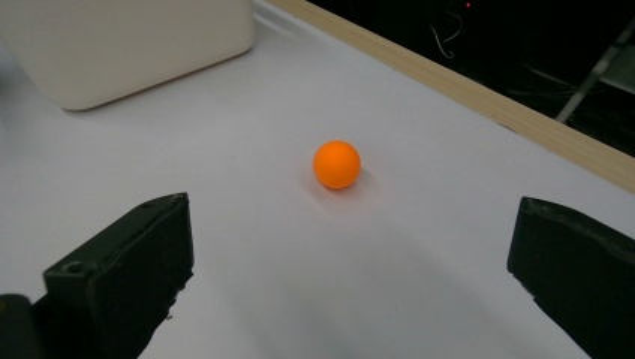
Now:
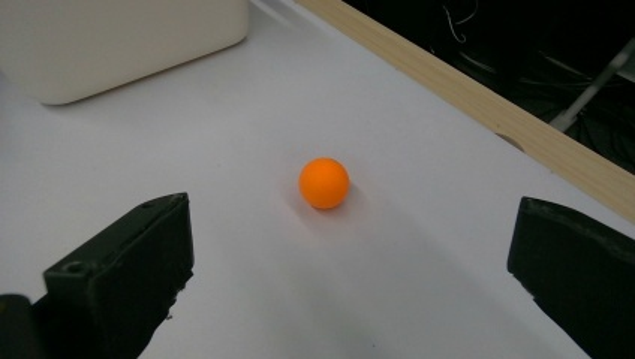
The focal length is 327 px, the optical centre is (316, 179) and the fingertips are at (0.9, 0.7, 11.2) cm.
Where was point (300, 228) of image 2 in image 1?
[315, 208]
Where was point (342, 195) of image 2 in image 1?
[354, 175]
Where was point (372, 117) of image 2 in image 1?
[376, 110]
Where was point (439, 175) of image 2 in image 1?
[445, 159]
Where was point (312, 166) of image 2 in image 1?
[325, 148]
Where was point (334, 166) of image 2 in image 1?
[346, 148]
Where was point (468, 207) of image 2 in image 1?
[475, 187]
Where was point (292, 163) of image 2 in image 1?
[304, 153]
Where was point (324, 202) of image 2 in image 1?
[337, 182]
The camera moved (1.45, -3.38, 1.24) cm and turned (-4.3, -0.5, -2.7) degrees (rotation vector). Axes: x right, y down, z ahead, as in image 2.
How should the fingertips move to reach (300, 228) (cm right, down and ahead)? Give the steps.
In image 1: (315, 208)
Lens distortion: small
With the camera's turn undone = (315, 208) rotated by (4.3, 0.5, 2.7) degrees = (317, 183)
Shift in y = 183 − 228 = -45 px
Pixels from centre = 183 − 179 = 4 px
Depth = (focal length × move down − pixels from centre × move ahead) / shift = (327 × (-3.38) − 4 × 1.24) / (-45) = (-1105.26 − 4.96) / (-45) = -1110.22 / (-45) = 24.7 cm
Right of the camera = (x − centre x) × depth / focal length = (300 − 316) × 24.7 / 327 = -1.2 cm
Down from the camera = (y − centre y) × depth / focal length = (228 − 179) × 24.7 / 327 = 3.7 cm
Offset = (right, down, depth) − fingertips = (-1.2, 3.7, 24.7) − (0.9, 0.7, 11.2) = (-2.1, 3.0, 13.5) cm
Between the fingers? no
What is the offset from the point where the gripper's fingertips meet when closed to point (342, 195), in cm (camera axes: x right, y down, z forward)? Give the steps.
In image 1: (354, 175)
Lens distortion: small
With the camera's turn undone = (354, 175) rotated by (4.3, 0.5, 2.7) degrees = (358, 152)
Shift in y = 152 − 195 = -43 px
Pixels from centre = 152 − 179 = -27 px
Depth = (focal length × move down − pixels from centre × move ahead) / shift = (327 × (-3.38) − (-27) × 1.24) / (-43) = (-1105.26 − (-33.48)) / (-43) = -1071.78 / (-43) = 24.9 cm
Right of the camera = (x − centre x) × depth / focal length = (342 − 316) × 24.9 / 327 = 2.0 cm
Down from the camera = (y − centre y) × depth / focal length = (195 − 179) × 24.9 / 327 = 1.2 cm
Offset = (right, down, depth) − fingertips = (2.0, 1.2, 24.9) − (0.9, 0.7, 11.2) = (1.1, 0.5, 13.7) cm
Between the fingers? no
